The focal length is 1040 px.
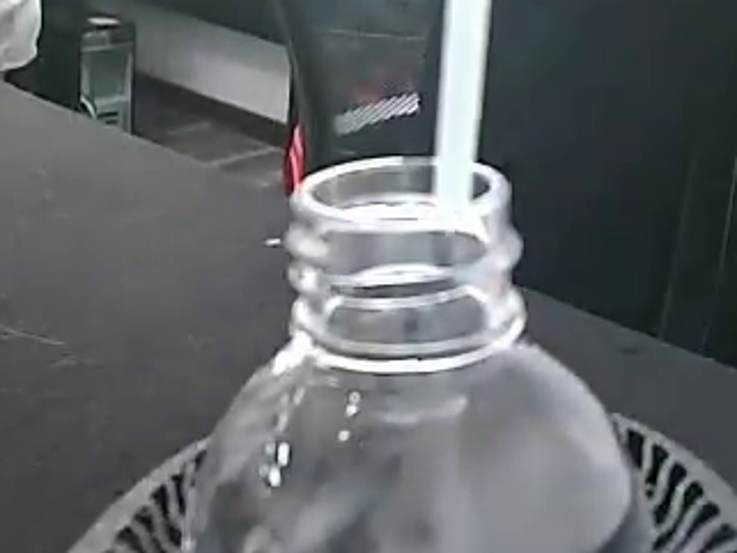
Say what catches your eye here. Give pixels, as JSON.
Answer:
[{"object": "bottle", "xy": [412, 494]}]

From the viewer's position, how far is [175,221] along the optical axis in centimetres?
50.7

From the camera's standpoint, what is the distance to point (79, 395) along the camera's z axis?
0.369 m

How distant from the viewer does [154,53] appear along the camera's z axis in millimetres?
2253

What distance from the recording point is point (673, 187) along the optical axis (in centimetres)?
80.8

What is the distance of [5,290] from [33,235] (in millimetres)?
53

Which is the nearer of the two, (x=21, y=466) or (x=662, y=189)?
(x=21, y=466)

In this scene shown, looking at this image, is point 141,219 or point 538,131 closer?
point 141,219

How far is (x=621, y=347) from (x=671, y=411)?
1.77 inches

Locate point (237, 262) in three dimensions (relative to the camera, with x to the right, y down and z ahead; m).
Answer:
(-0.058, -0.006, 0.474)

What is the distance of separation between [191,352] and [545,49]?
48.9cm

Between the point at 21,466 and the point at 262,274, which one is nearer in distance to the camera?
the point at 21,466

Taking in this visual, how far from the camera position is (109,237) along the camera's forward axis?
1.593 ft

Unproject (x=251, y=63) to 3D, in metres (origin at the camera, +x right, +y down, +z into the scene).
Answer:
(-0.239, -0.440, 2.175)

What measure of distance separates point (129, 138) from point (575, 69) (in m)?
0.364

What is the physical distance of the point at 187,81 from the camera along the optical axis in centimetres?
225.3

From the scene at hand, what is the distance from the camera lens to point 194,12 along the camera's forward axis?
209.0 cm

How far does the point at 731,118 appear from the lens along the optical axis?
2.528 ft
